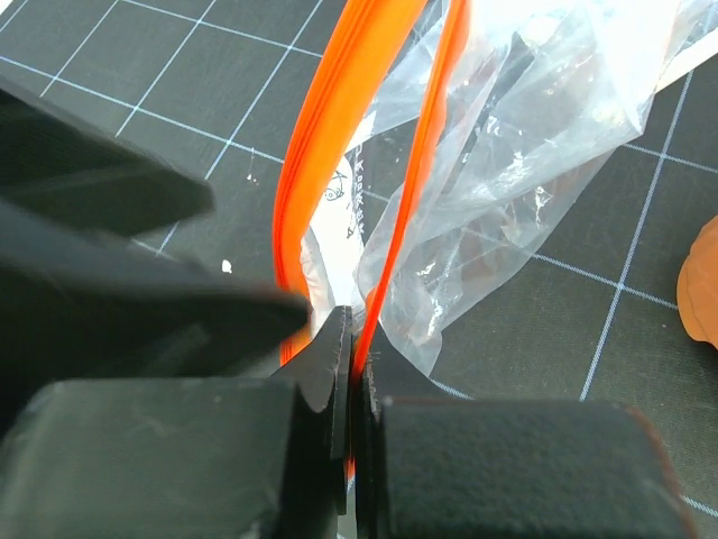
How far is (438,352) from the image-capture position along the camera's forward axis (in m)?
0.29

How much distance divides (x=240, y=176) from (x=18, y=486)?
1.141 ft

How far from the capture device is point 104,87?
41.0 centimetres

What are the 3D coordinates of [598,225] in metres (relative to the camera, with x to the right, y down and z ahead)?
(0.167, -0.031, 0.306)

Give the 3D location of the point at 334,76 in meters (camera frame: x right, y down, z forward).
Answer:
(-0.005, -0.037, 0.085)

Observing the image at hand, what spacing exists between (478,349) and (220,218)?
8.61 inches

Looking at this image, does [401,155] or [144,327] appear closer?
[144,327]

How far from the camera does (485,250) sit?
30.7cm

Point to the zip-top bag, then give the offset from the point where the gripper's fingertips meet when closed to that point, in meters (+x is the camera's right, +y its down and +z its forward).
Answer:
(527, 147), offset (0.119, -0.102, 0.154)

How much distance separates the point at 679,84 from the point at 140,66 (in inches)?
18.21

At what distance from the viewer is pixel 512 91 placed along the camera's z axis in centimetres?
31.4

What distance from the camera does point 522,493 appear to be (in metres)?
0.03

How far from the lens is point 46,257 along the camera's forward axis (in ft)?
0.23

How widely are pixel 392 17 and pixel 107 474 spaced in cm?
8.1

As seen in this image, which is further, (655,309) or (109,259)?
(655,309)

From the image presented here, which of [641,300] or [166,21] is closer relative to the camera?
[641,300]

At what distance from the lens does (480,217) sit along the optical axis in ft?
1.02

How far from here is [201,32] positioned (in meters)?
0.42

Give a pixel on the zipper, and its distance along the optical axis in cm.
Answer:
(309, 168), 9.8 cm
